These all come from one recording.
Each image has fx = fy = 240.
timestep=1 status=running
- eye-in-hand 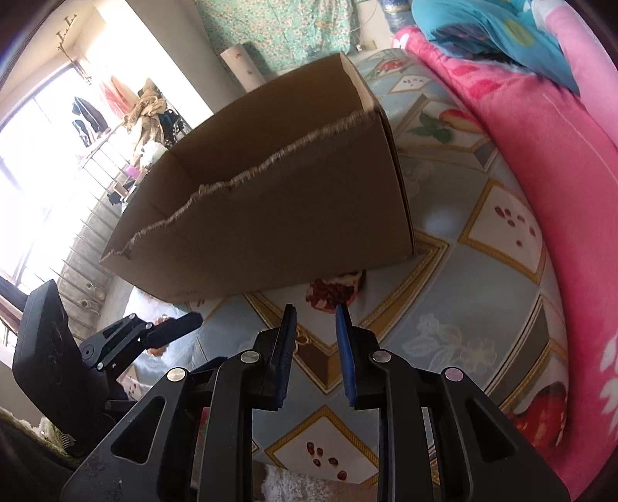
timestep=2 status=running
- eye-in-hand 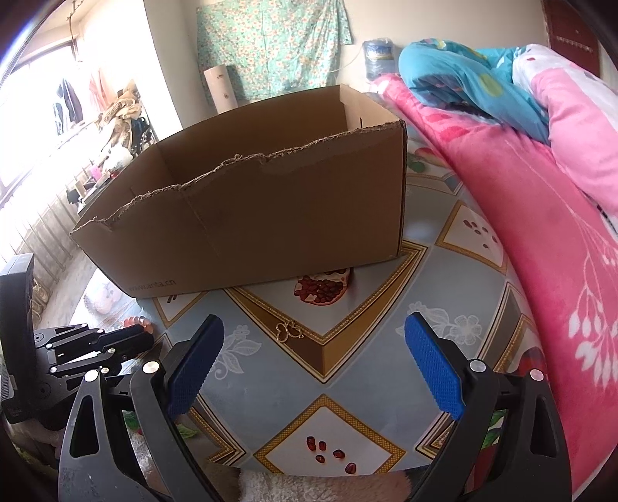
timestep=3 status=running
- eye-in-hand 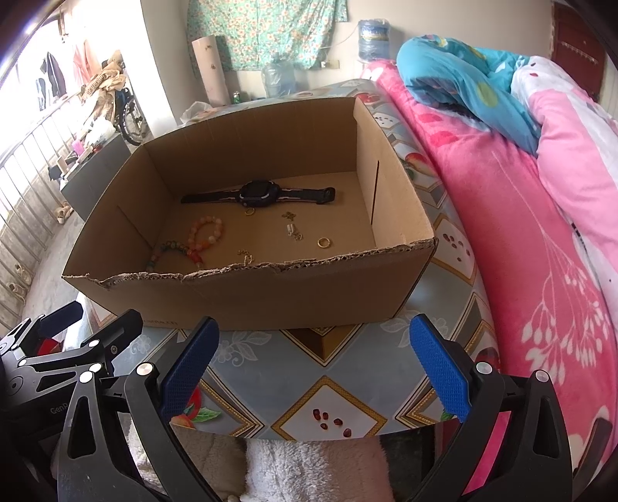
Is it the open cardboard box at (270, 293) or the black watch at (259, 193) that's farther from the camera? black watch
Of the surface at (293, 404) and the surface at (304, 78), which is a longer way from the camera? surface at (304, 78)
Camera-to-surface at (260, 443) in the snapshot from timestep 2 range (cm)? 11.5
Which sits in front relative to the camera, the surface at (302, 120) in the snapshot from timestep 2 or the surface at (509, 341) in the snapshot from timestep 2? surface at (509, 341) in the snapshot from timestep 2
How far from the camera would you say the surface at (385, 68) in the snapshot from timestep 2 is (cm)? 135.7
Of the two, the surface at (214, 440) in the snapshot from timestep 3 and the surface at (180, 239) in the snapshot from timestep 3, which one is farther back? surface at (180, 239) in the snapshot from timestep 3
